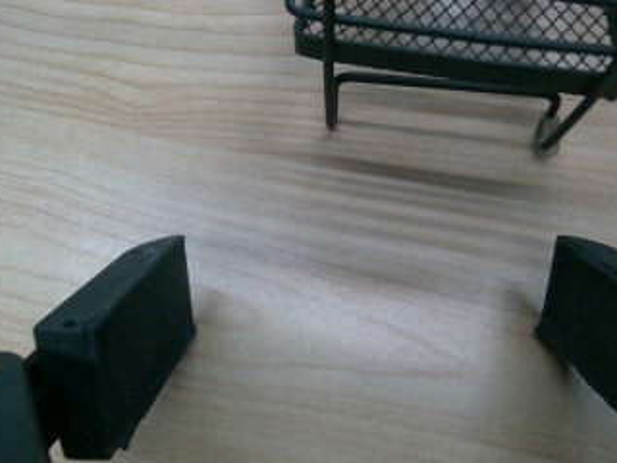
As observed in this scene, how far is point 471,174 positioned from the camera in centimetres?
11.8

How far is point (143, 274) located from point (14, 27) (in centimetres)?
14.3

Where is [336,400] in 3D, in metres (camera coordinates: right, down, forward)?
(0.006, 0.037, 0.092)

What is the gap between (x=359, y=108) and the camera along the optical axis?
132mm

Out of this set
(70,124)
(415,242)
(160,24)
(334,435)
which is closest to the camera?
(334,435)

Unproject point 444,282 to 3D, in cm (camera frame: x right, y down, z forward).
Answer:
(3.4, 1.3, 10.3)

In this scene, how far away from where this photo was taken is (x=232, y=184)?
0.121 metres

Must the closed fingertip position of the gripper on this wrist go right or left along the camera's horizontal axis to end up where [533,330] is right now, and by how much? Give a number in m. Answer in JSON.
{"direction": "right", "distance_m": 0.038}

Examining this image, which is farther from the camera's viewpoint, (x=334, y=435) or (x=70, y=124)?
(x=70, y=124)

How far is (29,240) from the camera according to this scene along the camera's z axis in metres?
0.116

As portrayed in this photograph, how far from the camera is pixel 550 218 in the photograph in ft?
0.361

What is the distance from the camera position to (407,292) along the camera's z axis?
103mm

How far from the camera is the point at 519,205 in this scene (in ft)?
0.369

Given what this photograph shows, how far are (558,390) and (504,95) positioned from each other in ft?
0.294

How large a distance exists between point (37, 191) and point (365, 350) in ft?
0.334

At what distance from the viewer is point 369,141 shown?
125mm

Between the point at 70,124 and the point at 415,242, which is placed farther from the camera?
the point at 70,124

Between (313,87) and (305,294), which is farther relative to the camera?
(313,87)

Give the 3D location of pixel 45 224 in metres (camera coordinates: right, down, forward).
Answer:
(-0.072, -0.002, 0.118)

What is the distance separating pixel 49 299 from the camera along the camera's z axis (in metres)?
0.107

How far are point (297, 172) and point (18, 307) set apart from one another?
0.079 metres

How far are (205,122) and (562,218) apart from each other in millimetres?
108

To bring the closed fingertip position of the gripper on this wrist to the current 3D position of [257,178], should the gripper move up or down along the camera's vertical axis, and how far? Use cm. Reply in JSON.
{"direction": "up", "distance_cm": 2.2}

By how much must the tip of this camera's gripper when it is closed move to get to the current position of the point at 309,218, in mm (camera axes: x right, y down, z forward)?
(-15, -10, 3)

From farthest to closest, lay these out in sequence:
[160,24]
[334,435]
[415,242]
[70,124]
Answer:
[160,24]
[70,124]
[415,242]
[334,435]

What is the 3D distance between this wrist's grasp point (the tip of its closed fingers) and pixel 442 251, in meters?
0.020

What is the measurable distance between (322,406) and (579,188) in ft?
0.302
